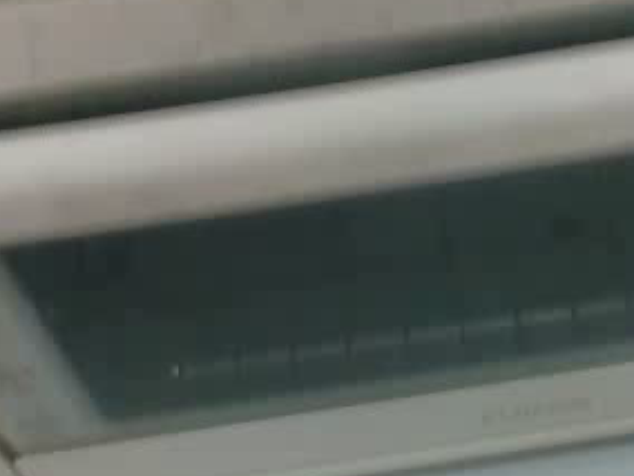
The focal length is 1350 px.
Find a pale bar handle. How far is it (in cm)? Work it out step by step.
Pixel: (469, 108)
Edges: (472, 67), (488, 171)
Span in the image = √((488 − 472)² + (171 − 67)²) = 105 px
Actual span ≈ 2.3 cm
Depth = focal length × actual span ÷ span in the image = 1350 × 2.3 ÷ 105 = 29.6 cm
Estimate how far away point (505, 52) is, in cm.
33.9
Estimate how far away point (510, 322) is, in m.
0.562
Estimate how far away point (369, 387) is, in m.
0.544
